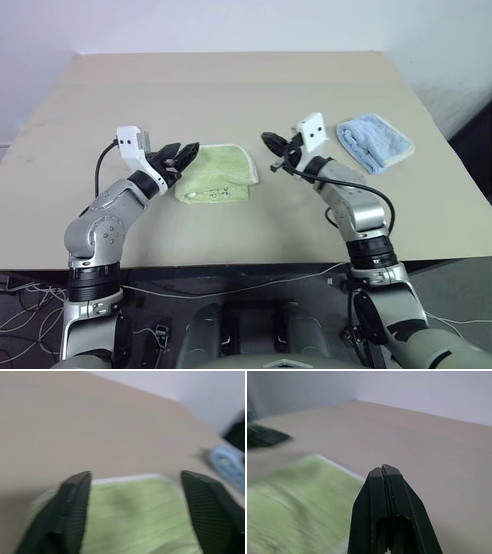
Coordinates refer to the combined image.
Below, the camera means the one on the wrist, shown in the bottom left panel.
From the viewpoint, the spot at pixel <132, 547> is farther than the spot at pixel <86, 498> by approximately 8.5cm.
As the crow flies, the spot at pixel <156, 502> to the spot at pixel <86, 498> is 17.2cm.
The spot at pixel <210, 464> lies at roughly 45.8cm from the camera.
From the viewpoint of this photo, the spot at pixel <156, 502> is 24.8cm away.
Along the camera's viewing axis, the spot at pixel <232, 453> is 48.3cm out.
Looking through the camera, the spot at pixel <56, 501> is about 6.8cm away.
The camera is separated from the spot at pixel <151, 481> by 27.9cm.
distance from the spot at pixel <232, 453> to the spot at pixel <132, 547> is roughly 43.2cm
